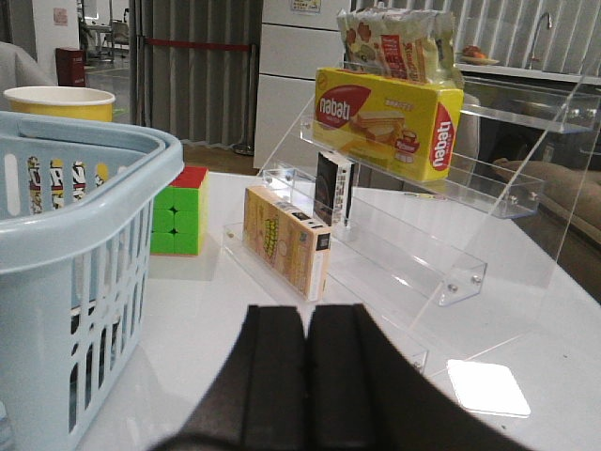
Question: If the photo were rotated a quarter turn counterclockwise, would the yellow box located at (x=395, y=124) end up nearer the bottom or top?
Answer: top

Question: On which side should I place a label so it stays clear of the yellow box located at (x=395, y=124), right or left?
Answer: left

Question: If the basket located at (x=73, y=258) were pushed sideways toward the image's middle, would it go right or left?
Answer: right

